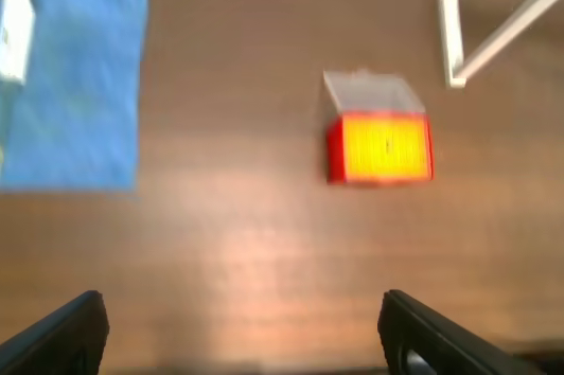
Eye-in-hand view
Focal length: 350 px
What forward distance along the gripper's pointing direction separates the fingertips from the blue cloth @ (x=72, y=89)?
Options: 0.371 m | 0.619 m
0.371 m
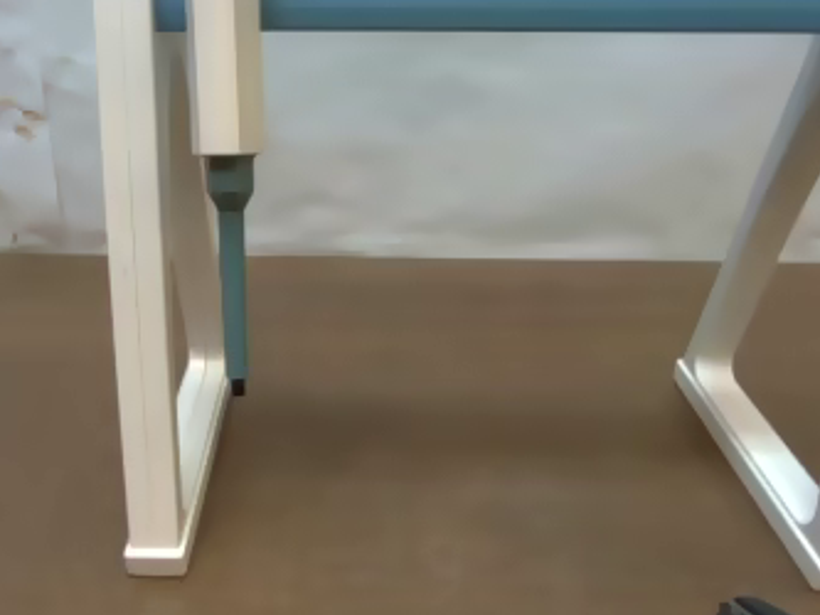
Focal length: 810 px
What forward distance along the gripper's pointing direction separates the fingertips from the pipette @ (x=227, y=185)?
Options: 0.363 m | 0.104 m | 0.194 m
0.194 m
